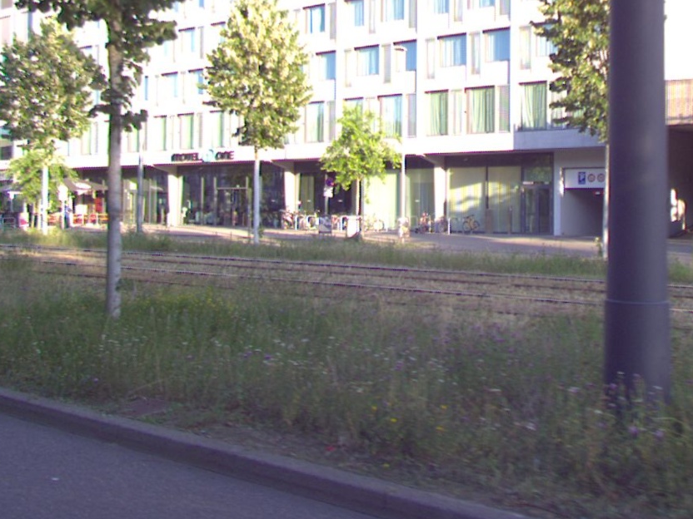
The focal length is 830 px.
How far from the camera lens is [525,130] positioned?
4015cm

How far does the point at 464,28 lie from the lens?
41.7 metres

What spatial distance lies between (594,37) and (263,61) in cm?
961

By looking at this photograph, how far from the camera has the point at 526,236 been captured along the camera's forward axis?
42.4 metres

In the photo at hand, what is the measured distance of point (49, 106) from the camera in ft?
94.2

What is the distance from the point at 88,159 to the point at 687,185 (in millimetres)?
42614

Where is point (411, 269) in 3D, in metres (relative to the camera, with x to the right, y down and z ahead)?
(1.35, 0.19, 17.07)

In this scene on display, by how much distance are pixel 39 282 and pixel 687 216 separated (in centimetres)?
3717

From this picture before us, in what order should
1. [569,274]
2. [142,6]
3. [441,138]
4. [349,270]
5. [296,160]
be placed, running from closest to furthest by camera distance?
[142,6]
[569,274]
[349,270]
[441,138]
[296,160]

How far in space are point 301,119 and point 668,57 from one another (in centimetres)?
1930

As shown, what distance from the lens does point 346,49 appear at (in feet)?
154

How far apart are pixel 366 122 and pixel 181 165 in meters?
22.4

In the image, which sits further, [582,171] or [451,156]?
[451,156]

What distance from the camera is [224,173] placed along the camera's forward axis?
5703 centimetres

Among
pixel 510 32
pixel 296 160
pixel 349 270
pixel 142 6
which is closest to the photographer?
pixel 142 6

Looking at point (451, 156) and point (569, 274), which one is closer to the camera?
point (569, 274)

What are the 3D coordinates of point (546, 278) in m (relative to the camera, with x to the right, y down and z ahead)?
(3.55, 0.33, 14.52)

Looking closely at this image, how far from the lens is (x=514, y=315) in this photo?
9290mm

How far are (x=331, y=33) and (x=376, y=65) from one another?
4.03 meters

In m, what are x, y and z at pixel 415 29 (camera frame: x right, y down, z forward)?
(3.71, -12.03, 43.70)

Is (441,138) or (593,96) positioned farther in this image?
(441,138)

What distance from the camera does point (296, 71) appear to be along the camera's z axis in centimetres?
2302

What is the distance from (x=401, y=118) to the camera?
4457cm
